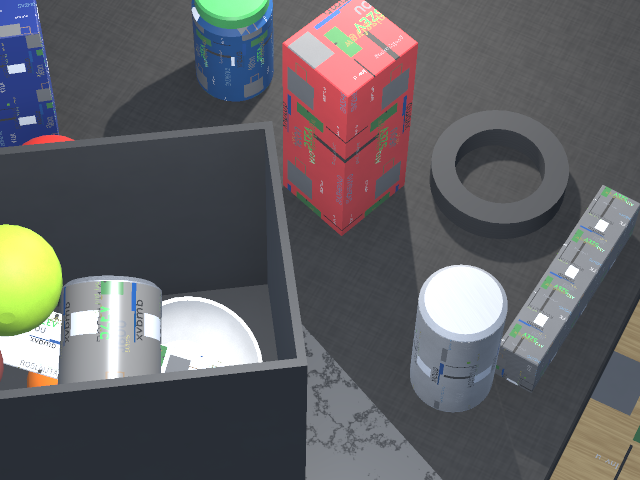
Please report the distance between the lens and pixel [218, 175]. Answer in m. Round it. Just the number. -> 1.3
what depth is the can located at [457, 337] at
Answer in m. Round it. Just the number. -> 1.3
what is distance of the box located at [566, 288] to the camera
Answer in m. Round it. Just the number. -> 1.4
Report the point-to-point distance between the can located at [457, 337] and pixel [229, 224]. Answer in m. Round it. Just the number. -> 0.2
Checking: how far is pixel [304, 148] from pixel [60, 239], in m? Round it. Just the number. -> 0.2
